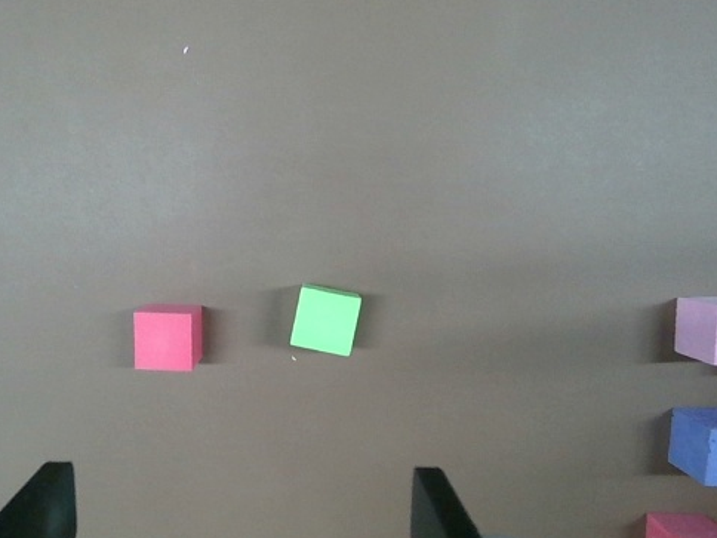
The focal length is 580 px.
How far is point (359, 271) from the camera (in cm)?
62.1
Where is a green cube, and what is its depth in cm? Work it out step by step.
Location: (326, 314)
Edges: (320, 350), (332, 289)
Span in the image = sqrt((332 - 320)^2 + (350 - 289)^2) = 62 px
Physical span: about 6.2 cm
Depth = focal length * physical span / span in the image = 580 * 6.2 / 62 = 58.0 cm
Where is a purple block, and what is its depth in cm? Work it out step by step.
Location: (711, 332)
Edges: (711, 297), (711, 363)
Span in the image = 363 - 297 = 66 px
Physical span: about 6.7 cm
Depth = focal length * physical span / span in the image = 580 * 6.7 / 66 = 58.9 cm
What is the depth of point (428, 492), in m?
0.135
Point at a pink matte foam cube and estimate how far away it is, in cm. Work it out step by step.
Location: (168, 329)
Edges: (168, 306), (168, 369)
Span in the image = 369 - 306 = 63 px
Physical span: about 6.4 cm
Depth = focal length * physical span / span in the image = 580 * 6.4 / 63 = 58.9 cm
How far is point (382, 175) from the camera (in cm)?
61.0
